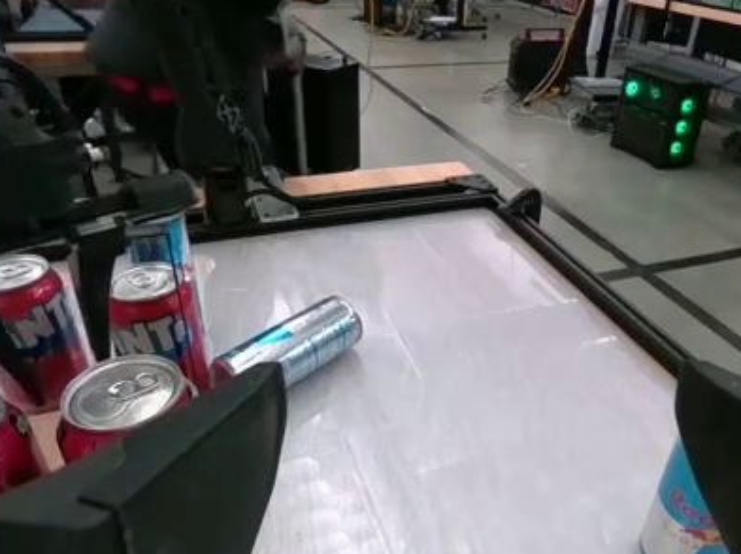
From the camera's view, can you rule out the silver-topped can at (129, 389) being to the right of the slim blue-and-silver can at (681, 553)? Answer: yes
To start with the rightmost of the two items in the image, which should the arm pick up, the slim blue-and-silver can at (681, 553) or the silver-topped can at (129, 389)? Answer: the slim blue-and-silver can
